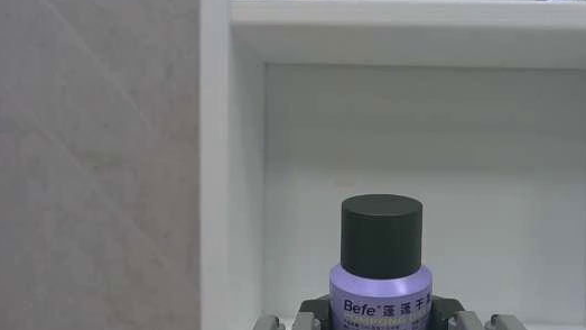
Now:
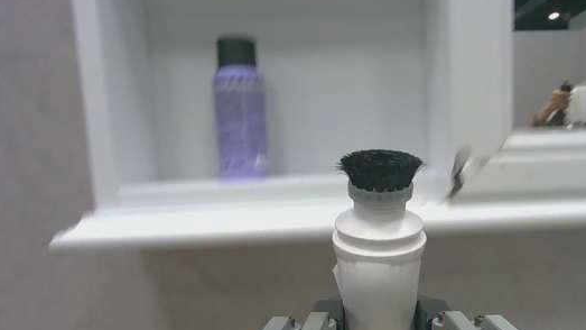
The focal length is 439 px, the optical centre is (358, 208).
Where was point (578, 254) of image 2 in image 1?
out of view
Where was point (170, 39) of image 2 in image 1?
[303, 143]
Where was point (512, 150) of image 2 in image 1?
out of view
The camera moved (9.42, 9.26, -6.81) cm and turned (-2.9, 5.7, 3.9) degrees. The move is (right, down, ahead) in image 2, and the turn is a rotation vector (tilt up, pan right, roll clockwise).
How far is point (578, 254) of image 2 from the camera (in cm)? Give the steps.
Match in image 1: out of view, so can't triangulate
Depth ≈ 47.7 cm
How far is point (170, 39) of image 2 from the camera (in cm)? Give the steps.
Match in image 1: (303, 143)
Lens distortion: small
Corrected for the turn = (303, 143) rotated by (2.9, -5.7, -3.9) degrees = (252, 124)
Parallax in y = 124 − 39 = 85 px
Pixels from centre = 124 − 208 = -84 px
Depth = (focal length × move down − pixels from centre × move ahead) / parallax = (439 × 9.26 − (-84) × (-6.81)) / 85 = (4065.14 − 572.04) / 85 = 3493.1 / 85 = 41.1 cm
